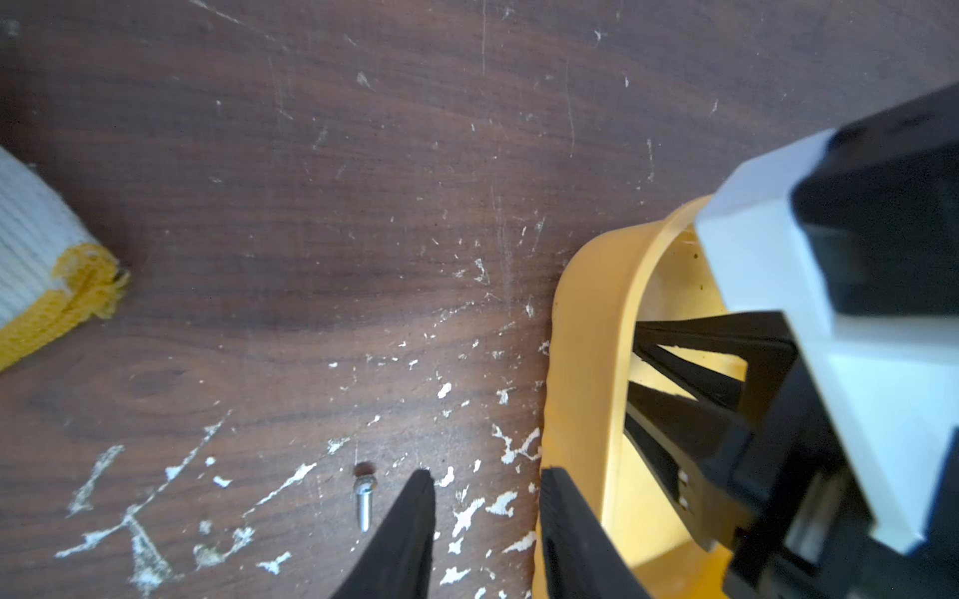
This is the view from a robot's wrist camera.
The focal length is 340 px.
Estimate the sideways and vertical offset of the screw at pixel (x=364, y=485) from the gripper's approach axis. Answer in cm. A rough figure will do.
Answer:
5 to the left, 5 down
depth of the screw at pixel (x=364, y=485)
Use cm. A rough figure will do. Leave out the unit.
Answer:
15
